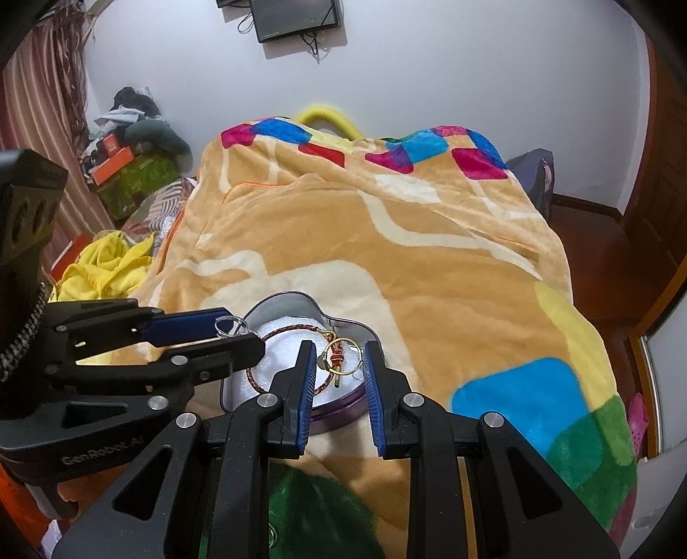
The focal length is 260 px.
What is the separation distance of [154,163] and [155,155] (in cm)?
5.1

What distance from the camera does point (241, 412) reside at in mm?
71

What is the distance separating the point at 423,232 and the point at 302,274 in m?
0.123

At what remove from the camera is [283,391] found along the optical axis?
85 millimetres

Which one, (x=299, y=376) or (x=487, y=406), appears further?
(x=487, y=406)

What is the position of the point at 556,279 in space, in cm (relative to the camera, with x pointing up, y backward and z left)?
(0.7, -30.3, -34.1)

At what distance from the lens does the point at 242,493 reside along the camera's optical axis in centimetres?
4.3

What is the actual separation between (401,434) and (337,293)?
15.7cm

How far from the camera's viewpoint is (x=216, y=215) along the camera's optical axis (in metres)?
0.448

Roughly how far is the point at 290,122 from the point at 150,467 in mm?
759

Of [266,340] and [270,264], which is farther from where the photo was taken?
[270,264]

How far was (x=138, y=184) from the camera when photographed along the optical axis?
1.159 meters

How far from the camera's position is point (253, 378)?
0.153 m

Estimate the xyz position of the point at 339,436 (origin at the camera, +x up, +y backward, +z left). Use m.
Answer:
(-0.090, -0.139, -0.003)

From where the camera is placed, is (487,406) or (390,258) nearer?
(487,406)

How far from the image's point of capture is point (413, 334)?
7.09 inches

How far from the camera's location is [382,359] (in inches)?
4.09
